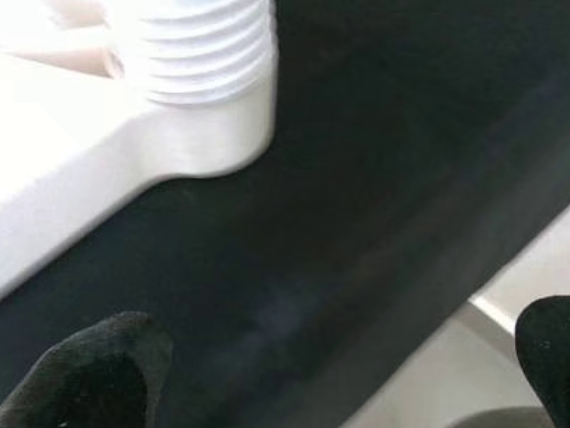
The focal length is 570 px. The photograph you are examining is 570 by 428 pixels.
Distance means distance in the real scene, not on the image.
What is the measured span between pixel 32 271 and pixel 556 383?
0.200m

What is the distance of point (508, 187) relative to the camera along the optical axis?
26.5cm

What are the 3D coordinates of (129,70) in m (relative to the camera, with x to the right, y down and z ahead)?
(-0.056, -0.052, 0.216)

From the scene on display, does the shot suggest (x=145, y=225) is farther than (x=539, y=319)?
Yes

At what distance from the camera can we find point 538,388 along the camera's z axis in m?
0.091

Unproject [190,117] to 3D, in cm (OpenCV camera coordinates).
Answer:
(-3.6, -3.6, 22.3)

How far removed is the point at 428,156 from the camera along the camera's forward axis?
26.1 cm

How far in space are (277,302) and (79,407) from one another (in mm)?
153

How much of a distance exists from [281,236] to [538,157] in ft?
0.440

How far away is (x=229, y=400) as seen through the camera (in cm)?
20.3

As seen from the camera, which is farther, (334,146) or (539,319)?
(334,146)

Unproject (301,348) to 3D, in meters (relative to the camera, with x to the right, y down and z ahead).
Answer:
(0.006, 0.052, 0.216)

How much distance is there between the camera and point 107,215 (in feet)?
0.783

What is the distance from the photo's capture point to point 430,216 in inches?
9.72

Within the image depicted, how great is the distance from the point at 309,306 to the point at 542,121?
0.152 meters

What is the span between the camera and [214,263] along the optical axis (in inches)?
8.93

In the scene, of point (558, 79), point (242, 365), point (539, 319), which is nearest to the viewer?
point (539, 319)

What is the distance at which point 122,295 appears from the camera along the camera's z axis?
21.8cm

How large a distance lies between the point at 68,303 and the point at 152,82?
0.088 metres

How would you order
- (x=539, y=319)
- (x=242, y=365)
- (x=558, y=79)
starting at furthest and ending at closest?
1. (x=558, y=79)
2. (x=242, y=365)
3. (x=539, y=319)

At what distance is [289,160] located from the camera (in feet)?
0.834

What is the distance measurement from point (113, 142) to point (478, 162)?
158 mm
